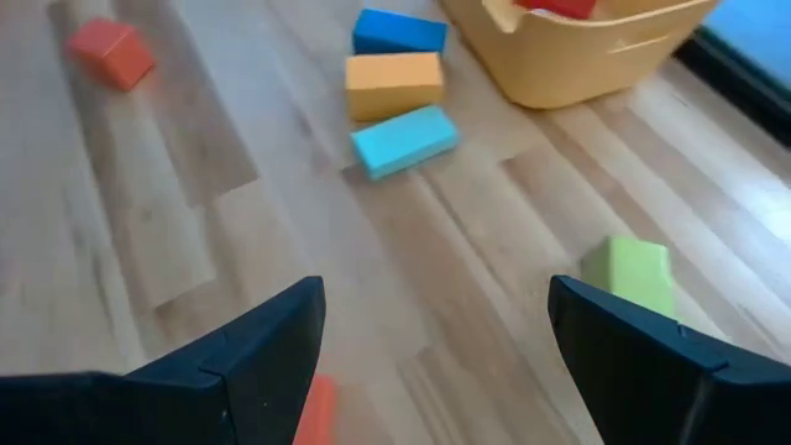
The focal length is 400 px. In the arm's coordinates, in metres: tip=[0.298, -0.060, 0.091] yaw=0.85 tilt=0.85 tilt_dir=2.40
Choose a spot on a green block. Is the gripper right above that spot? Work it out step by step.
Green block: pixel (628, 272)
Where the gripper would land: (419, 359)
Error right in the image ≈ 0.101 m
Error up in the image ≈ 0.037 m
Image right, in the arm's axes = (cos(yaw), sin(yaw)) = (cos(0.85), sin(0.85)) = (0.660, 0.751)
Image up, in the arm's axes = (-sin(yaw), cos(yaw)) = (-0.751, 0.660)
Move = error right × image right + error up × image up = 0.101 × (0.660, 0.751) + 0.037 × (-0.751, 0.660) = (0.039, 0.100) m
Target = tip + move = (0.298, -0.060) + (0.039, 0.100) = (0.337, 0.040) m
Length of the move = √(0.039² + 0.100²) = 0.107 m
Lined up (within 0.02 m)? 0.107 ≥ 0.02, so no
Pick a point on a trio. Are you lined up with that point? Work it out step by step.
Trio: pixel (398, 85)
Where the gripper would land: (419, 359)
Error right in the image ≈ -0.013 m
Error up in the image ≈ 0.155 m
Image right, in the arm's axes = (cos(yaw), sin(yaw)) = (cos(0.85), sin(0.85)) = (0.660, 0.751)
Image up, in the arm's axes = (-sin(yaw), cos(yaw)) = (-0.751, 0.660)
Move = error right × image right + error up × image up = -0.013 × (0.660, 0.751) + 0.155 × (-0.751, 0.660) = (-0.125, 0.093) m
Target = tip + move = (0.298, -0.060) + (-0.125, 0.093) = (0.173, 0.033) m
Length of the move = √((-0.125)² + 0.093²) = 0.156 m
Lined up (within 0.02 m)? 0.156 ≥ 0.02, so no
